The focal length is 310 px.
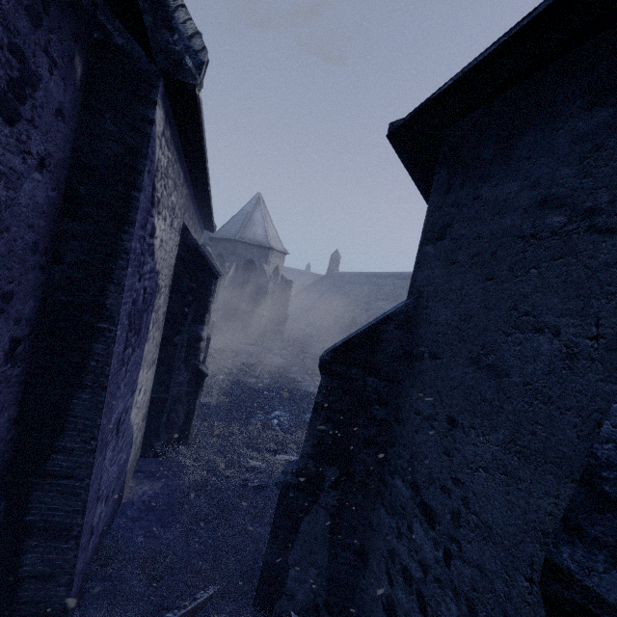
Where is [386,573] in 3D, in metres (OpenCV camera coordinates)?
(0.91, 3.11, 3.62)

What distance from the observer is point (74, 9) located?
2.72 m

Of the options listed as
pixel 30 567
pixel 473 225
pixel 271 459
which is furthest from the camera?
pixel 271 459

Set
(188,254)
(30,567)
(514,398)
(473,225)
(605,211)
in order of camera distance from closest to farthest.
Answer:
(605,211) < (514,398) < (473,225) < (30,567) < (188,254)

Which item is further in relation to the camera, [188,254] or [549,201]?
[188,254]

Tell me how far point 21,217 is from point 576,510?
4117mm

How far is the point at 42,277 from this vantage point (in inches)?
125

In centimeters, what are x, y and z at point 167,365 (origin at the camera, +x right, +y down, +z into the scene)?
(-348, 141, 760)

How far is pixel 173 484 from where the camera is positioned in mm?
6723

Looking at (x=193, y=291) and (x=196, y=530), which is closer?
(x=196, y=530)

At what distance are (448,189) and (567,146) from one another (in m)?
1.35

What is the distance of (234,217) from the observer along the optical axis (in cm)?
2570

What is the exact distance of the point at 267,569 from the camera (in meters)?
4.34

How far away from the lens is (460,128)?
150 inches

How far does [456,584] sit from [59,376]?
4.47m

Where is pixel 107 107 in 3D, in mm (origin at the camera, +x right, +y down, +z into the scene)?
(-2116, -2116, 3248)

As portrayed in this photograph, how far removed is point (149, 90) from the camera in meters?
3.36

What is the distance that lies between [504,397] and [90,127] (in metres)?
4.79

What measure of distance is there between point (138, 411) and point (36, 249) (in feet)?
13.7

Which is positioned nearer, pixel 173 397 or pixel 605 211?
pixel 605 211

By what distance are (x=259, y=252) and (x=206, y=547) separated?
21.0 m

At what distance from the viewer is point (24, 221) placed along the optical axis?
2654 millimetres

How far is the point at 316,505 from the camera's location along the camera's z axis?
421 centimetres
